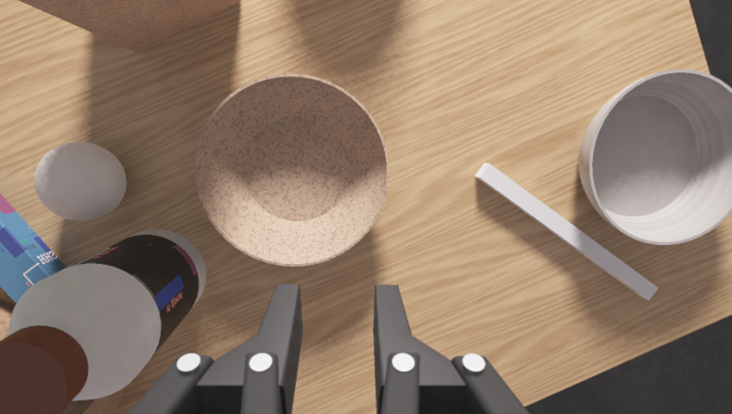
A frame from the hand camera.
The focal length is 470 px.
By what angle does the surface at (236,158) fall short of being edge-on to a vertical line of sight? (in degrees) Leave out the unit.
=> 45
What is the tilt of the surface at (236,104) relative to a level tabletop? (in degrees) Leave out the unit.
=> 60
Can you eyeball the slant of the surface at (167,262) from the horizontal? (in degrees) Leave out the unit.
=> 90
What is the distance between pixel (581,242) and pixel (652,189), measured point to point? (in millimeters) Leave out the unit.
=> 55
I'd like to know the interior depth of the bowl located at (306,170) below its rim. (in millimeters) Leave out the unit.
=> 25
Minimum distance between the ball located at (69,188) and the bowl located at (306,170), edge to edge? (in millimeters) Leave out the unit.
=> 39
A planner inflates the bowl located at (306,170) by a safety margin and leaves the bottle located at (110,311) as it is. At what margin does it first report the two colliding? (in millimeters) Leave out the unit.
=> 24
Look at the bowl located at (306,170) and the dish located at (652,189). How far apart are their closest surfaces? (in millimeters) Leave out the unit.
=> 105
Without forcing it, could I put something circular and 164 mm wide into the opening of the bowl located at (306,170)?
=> No.
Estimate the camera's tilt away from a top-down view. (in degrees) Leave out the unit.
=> 10
